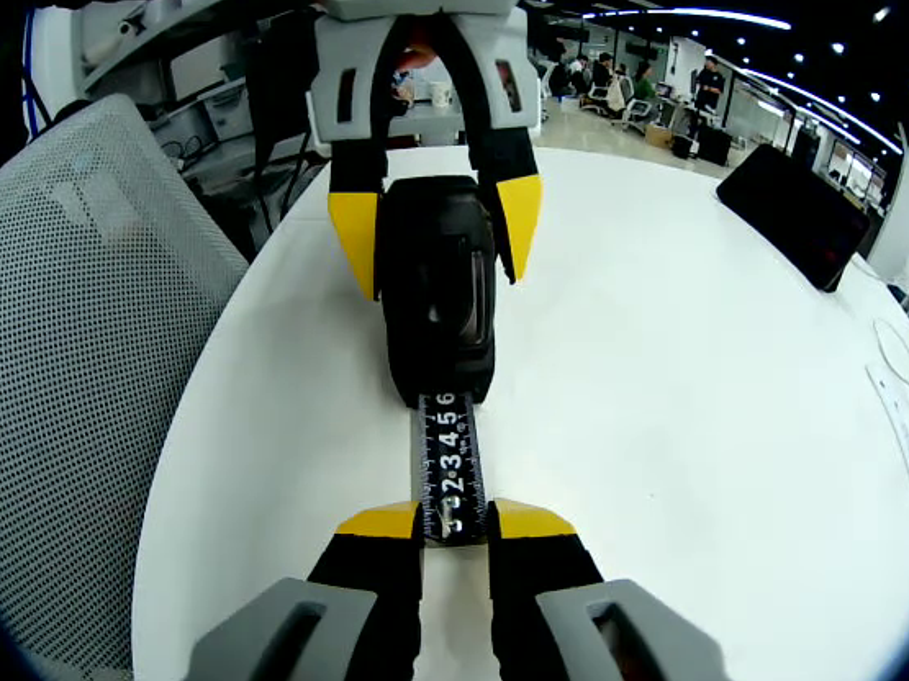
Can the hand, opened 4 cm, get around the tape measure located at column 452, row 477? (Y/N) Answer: Y
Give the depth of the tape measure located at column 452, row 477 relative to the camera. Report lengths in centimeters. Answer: 12.6
